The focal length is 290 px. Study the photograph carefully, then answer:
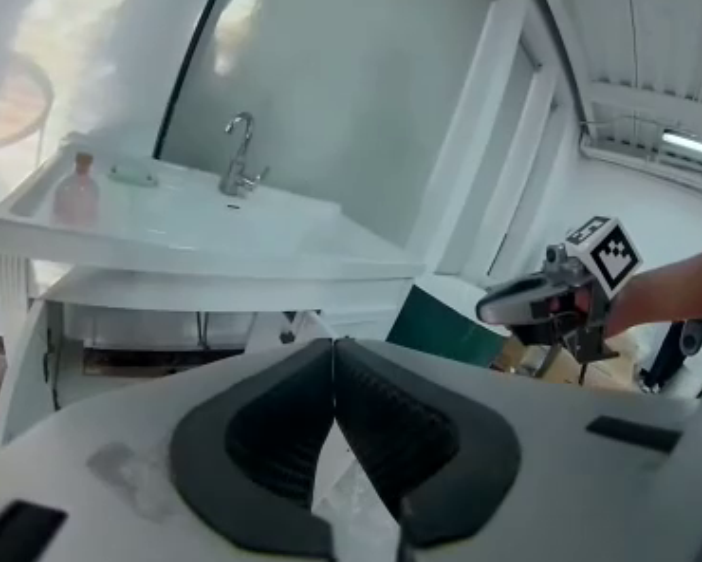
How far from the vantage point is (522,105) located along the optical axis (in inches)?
79.55

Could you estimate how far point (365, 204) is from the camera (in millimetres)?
1455

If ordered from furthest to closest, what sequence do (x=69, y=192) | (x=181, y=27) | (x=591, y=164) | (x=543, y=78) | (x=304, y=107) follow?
(x=591, y=164) → (x=543, y=78) → (x=304, y=107) → (x=181, y=27) → (x=69, y=192)

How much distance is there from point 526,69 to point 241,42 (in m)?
2.411

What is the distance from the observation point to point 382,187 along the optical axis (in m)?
1.469

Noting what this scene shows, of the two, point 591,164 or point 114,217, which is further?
point 591,164

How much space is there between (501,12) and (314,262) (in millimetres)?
2100

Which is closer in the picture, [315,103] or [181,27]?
[181,27]

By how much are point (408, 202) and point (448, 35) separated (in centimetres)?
102.6

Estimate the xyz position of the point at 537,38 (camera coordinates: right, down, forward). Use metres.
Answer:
(1.568, -1.779, 1.535)

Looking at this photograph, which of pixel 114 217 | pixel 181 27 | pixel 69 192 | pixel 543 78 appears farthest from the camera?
pixel 543 78

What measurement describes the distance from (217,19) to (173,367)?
1.287 meters

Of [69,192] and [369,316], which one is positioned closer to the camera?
[69,192]

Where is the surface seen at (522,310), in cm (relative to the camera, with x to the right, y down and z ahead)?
(19.7, 4.1, 31.8)

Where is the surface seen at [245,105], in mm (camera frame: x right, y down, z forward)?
(-378, -614, 845)

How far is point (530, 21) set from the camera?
137.5 cm

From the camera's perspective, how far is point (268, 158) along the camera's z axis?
3.318ft

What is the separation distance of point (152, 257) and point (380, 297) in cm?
60.5

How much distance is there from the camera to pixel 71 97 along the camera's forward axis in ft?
1.418

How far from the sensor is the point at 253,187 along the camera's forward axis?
85.2 cm

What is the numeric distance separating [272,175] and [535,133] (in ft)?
7.733

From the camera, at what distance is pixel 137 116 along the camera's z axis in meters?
0.568

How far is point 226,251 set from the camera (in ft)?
1.476
